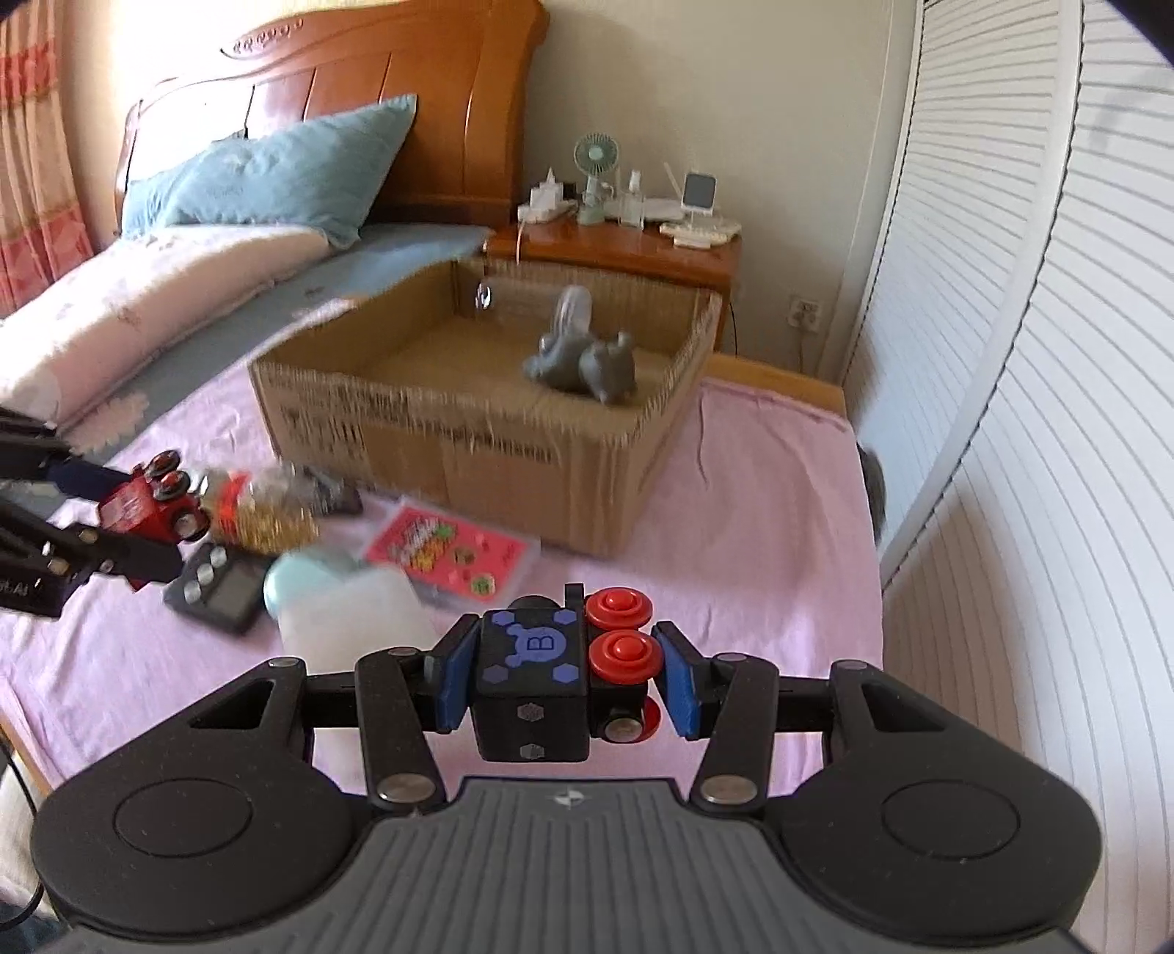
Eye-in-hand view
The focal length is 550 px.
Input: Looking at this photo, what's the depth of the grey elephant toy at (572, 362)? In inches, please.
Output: 14.4 in
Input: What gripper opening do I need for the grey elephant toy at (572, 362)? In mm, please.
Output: 43 mm
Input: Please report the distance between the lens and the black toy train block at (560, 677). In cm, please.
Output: 11.6 cm
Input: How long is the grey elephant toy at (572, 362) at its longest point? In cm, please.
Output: 8.0 cm
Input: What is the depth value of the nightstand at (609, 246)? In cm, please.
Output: 94.4 cm
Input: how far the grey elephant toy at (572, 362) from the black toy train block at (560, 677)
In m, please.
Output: 0.285 m
